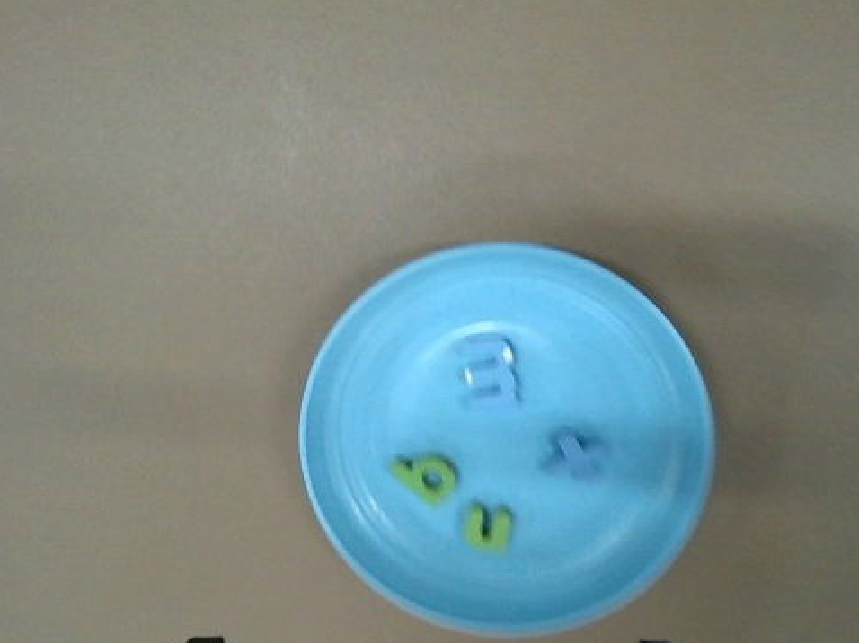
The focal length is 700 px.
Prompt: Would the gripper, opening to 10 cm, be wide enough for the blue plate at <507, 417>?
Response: no

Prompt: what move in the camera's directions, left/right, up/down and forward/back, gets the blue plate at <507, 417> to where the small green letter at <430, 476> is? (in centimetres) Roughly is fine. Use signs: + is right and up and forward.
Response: -4, -3, 1

